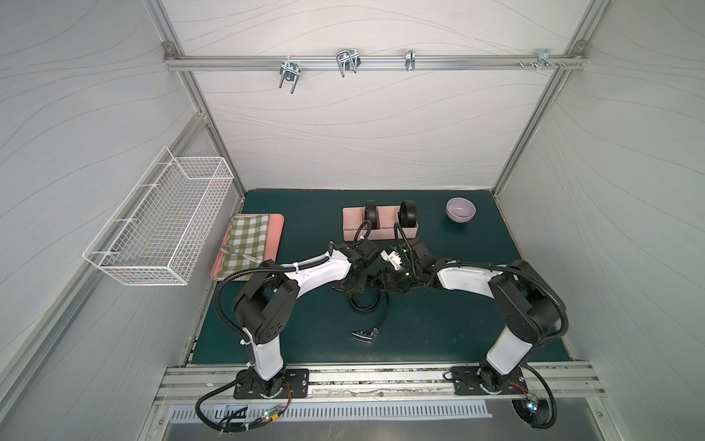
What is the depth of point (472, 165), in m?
1.177
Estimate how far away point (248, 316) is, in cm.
48.2
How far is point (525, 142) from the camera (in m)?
1.046
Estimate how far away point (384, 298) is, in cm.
92.0
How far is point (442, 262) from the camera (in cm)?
71.6
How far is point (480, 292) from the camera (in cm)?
57.6
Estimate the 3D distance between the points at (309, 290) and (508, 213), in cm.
103.9
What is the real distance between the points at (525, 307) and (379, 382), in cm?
48.5
